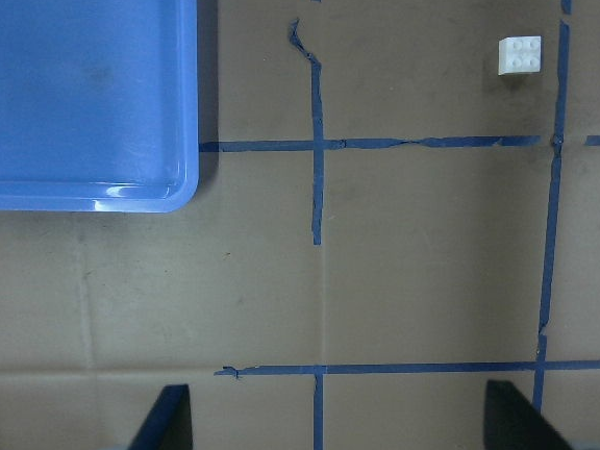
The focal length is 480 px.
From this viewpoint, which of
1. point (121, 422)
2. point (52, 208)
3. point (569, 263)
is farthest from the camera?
point (121, 422)

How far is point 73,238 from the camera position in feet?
1.64

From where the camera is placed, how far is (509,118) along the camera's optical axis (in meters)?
0.47

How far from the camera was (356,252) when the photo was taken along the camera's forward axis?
1.641 feet

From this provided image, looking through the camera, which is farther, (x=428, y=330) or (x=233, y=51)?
(x=428, y=330)

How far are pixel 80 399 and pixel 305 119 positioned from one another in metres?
0.39

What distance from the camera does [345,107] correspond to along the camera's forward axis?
473 mm

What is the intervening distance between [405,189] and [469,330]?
0.551ft

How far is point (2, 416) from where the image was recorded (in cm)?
53.8

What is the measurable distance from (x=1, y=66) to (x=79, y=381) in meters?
0.34

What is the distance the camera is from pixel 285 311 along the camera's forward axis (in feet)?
1.68

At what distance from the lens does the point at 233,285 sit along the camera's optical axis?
0.51 meters

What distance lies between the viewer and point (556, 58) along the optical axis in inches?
18.24

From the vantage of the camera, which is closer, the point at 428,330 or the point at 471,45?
the point at 471,45

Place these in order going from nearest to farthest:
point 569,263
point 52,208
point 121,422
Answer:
point 52,208, point 569,263, point 121,422

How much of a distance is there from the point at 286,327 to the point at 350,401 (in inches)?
4.31

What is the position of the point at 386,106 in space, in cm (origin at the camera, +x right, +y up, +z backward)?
(8.5, 11.6, -47.2)

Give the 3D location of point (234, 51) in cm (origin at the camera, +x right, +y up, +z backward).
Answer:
(-6.2, 16.7, -46.3)

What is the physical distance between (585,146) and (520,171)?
6.8cm

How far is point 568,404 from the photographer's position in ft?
1.75

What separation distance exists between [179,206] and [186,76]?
0.12m

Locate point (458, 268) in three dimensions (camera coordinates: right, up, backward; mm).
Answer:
(165, -45, -503)

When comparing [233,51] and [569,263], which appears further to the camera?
[569,263]
